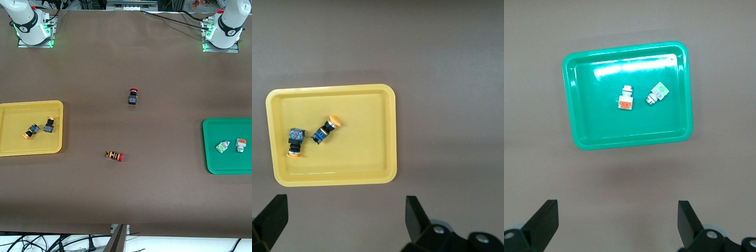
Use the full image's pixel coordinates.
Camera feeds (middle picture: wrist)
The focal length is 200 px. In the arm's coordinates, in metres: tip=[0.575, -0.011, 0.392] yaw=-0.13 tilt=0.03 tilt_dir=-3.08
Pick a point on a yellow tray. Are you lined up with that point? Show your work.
Yellow tray: at (366, 136)
Where the gripper would land: (361, 131)
Gap right in the picture ≈ 0.015 m
Gap up in the picture ≈ -0.015 m
Picture right, in the arm's axes = (cos(yaw), sin(yaw)) = (cos(-0.13), sin(-0.13)) = (0.992, -0.130)
Picture up, in the arm's axes = (-sin(yaw), cos(yaw)) = (0.130, 0.992)
Move = gap right × picture right + gap up × picture up = 0.015 × (0.992, -0.130) + (-0.015) × (0.130, 0.992) = (0.013, -0.017) m
Goal = tip + move = (0.575, -0.011) + (0.013, -0.017) = (0.588, -0.028) m
Length of the move = √(0.013² + (-0.017)²) = 0.021 m
Lined up (within 0.02 m)? 0.021 ≥ 0.02, so no
